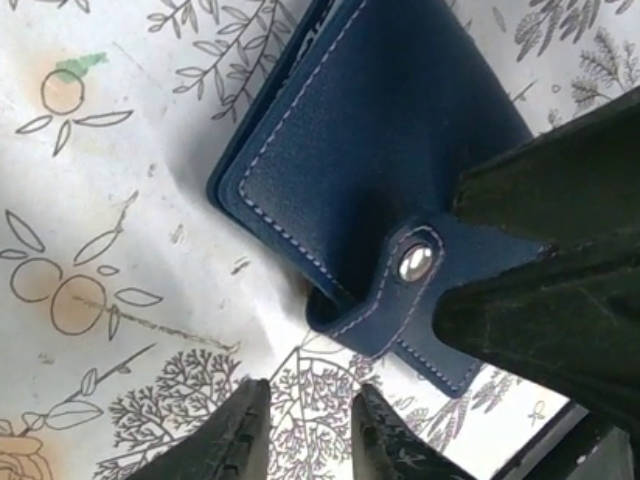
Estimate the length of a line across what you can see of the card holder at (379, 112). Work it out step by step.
Real size ≈ 8.1 cm
Opposite edges: (314, 327), (472, 42)
Size in pixels = √((472 − 314)² + (327 − 42)²) = 326 px
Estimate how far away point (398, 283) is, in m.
0.157
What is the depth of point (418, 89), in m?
0.156
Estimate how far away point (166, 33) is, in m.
0.135
